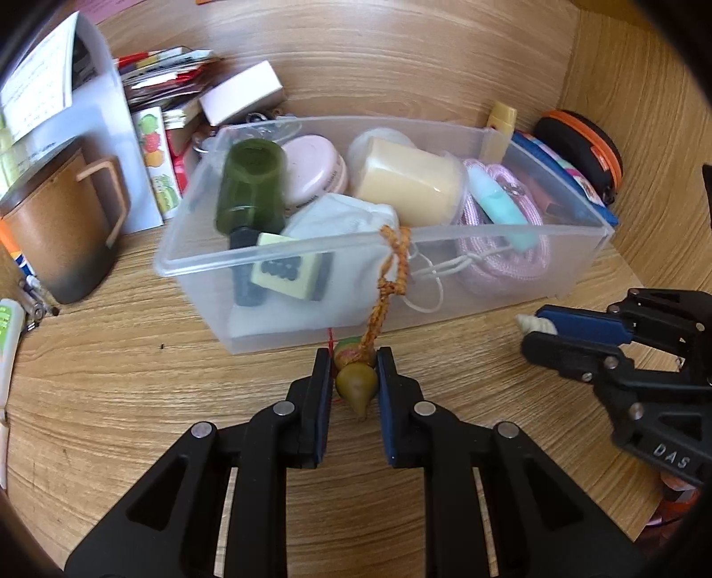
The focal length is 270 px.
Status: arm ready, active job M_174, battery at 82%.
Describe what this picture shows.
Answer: A black two-fingered gripper holds a small olive-coloured charm on an orange-brown braided cord in front of a clear plastic bin of small items on a wooden desk.
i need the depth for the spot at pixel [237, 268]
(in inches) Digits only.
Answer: 3.4
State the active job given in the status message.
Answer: The active job is M_174.
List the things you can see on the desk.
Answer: There is a clear plastic bin of small items, a brown mug, a stack of papers and packets, a small white box, and a black case with an orange zip.
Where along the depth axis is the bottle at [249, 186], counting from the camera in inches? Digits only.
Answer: 5.2
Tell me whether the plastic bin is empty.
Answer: No, it holds several items.
